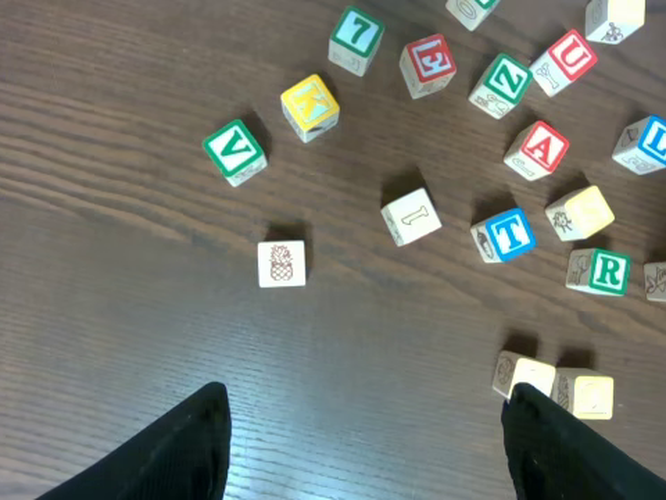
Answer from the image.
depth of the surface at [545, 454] Roughly 7.2 cm.
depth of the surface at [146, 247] Roughly 32.7 cm.
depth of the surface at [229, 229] Roughly 33.1 cm.
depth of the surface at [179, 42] Roughly 33.6 cm.
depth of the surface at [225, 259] Roughly 32.9 cm.
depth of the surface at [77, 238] Roughly 32.5 cm.
